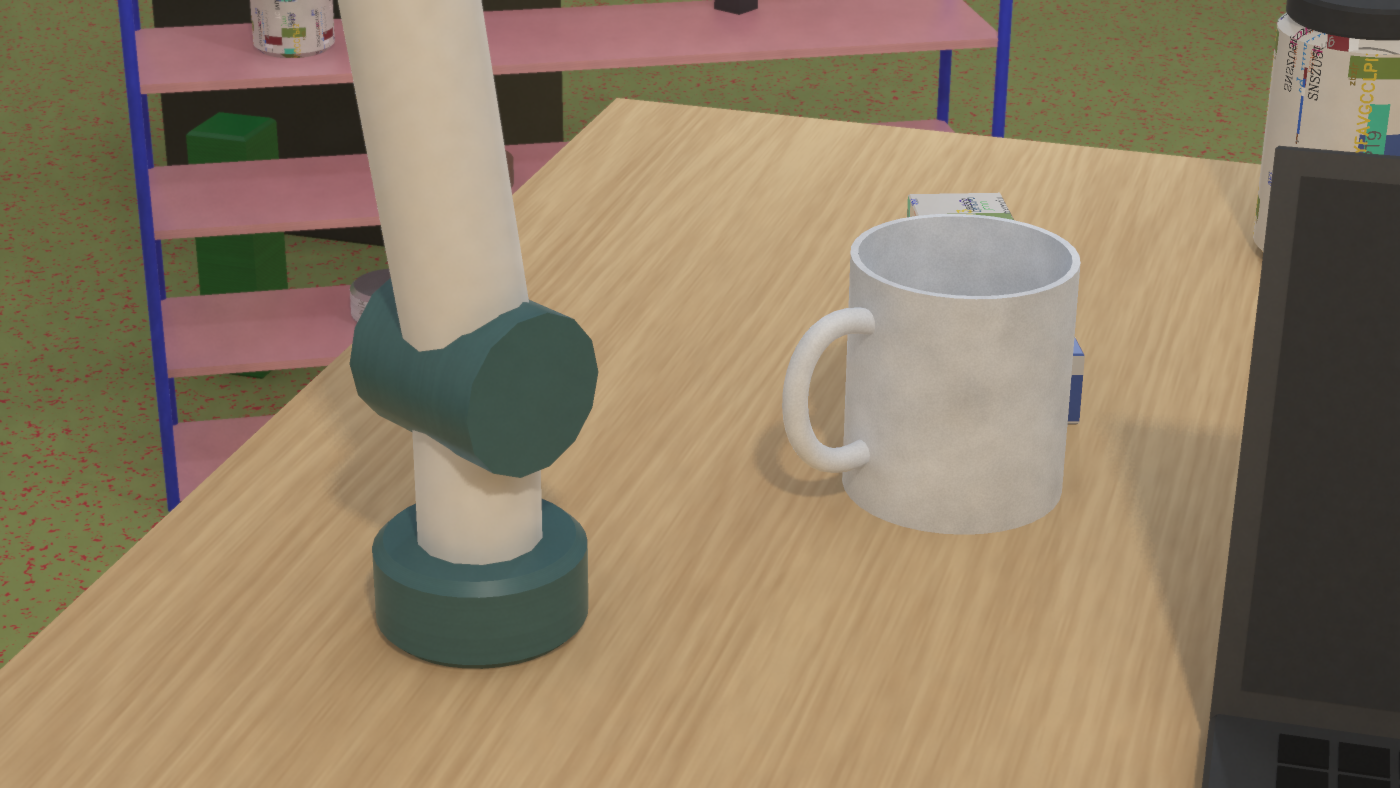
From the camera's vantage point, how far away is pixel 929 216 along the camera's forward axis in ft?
3.170

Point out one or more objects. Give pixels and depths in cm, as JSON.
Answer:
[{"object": "mug", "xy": [948, 373], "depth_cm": 90.3}]

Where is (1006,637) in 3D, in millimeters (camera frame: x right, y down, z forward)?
(110, 88, 861)

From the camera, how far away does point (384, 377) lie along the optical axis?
0.816 m

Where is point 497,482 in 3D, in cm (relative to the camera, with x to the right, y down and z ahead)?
(-7.0, 3.0, 82.4)

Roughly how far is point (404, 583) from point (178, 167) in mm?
1590

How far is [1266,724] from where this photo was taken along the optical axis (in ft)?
2.588

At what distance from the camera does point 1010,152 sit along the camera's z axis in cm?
133.6

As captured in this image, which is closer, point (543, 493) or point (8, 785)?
point (8, 785)

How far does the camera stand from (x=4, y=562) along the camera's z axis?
221.0 cm

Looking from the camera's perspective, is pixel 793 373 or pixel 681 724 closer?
pixel 681 724

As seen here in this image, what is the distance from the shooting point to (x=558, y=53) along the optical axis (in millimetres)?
2220

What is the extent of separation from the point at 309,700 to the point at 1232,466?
1.305ft

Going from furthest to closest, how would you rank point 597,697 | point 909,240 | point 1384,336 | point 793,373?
point 909,240 → point 793,373 → point 597,697 → point 1384,336

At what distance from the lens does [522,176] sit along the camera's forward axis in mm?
2324

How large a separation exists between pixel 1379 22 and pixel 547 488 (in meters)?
0.456

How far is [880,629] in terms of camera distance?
866 mm

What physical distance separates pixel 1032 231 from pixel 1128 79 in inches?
105.62
